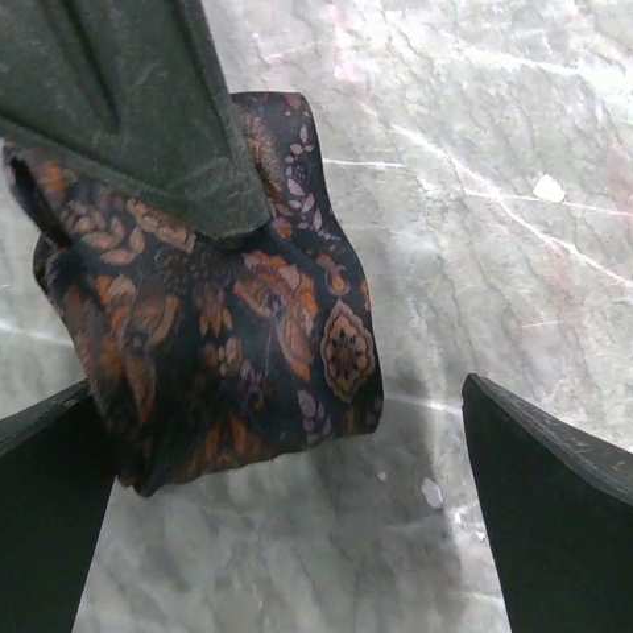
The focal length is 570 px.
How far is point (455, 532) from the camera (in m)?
0.17
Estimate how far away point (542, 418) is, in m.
0.11
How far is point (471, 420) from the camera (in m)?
0.14
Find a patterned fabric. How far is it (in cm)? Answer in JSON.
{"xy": [218, 329], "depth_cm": 11.8}
